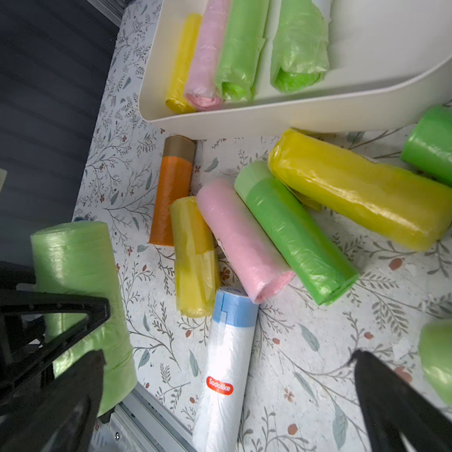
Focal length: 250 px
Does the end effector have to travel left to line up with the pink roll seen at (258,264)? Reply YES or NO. NO
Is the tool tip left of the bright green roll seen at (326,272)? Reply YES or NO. YES
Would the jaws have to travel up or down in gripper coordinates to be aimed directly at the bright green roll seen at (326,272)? down
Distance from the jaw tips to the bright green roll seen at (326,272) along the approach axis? about 10.3 centimeters
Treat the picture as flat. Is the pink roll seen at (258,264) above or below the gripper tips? above
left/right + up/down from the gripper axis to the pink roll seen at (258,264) right by 2.4 centimeters / down by 5.1 centimeters
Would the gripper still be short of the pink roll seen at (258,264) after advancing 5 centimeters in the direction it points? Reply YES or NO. YES
